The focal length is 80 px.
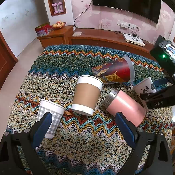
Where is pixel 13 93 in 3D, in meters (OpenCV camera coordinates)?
(-1.284, 0.087, 0.996)

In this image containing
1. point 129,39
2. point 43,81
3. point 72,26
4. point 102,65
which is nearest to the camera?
point 102,65

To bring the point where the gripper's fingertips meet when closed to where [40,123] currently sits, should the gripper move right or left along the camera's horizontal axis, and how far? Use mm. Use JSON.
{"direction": "left", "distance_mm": 46}

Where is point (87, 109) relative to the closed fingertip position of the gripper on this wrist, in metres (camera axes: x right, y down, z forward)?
(0.007, 0.006, 0.040)

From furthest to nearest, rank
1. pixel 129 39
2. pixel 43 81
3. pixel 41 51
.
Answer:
pixel 41 51 → pixel 129 39 → pixel 43 81

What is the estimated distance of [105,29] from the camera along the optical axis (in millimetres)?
1164

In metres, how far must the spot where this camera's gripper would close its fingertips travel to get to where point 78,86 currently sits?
0.079

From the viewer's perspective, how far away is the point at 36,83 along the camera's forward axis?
0.900 feet

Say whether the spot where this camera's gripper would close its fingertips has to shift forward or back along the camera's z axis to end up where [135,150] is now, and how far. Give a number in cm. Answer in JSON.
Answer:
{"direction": "back", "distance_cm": 8.6}

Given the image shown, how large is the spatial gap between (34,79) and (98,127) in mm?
288

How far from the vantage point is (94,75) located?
0.735 feet

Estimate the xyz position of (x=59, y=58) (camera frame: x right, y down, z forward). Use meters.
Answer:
(-0.121, -0.128, 0.333)

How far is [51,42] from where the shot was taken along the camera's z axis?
1021mm

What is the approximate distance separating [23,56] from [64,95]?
2155mm

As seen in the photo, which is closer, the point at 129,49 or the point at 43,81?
the point at 43,81

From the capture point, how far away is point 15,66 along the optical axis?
1.345 metres

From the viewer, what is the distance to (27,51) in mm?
1584

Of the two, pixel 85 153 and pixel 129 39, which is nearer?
pixel 85 153

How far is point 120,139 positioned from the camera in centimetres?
17.8

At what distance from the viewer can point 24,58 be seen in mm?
1441

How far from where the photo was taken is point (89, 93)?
0.181 metres

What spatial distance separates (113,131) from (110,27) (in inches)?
59.13

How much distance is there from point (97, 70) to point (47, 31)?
1.211 metres

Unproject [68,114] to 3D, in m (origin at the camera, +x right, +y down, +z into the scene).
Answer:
(-0.053, 0.077, 0.221)

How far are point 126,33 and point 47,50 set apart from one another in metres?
1.366

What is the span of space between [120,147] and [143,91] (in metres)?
0.164
